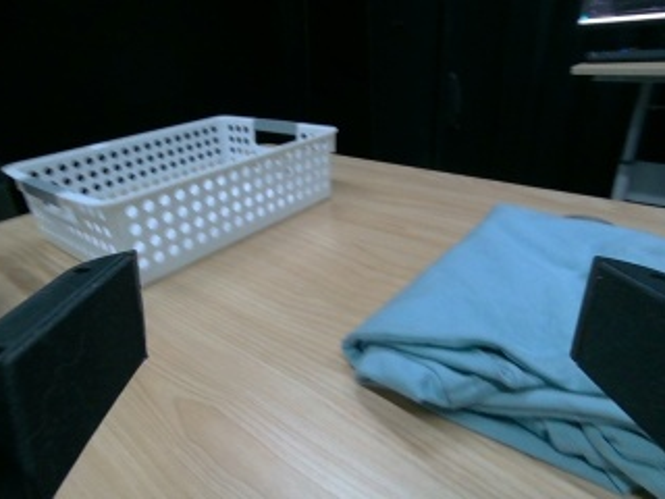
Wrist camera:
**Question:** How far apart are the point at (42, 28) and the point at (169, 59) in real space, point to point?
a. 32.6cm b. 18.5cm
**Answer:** a.

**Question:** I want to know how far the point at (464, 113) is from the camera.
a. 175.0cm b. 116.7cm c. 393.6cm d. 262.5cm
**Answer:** a.

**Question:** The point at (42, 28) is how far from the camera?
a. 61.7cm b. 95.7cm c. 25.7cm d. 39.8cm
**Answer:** b.

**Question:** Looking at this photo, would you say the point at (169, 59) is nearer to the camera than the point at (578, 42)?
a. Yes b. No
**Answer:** a.

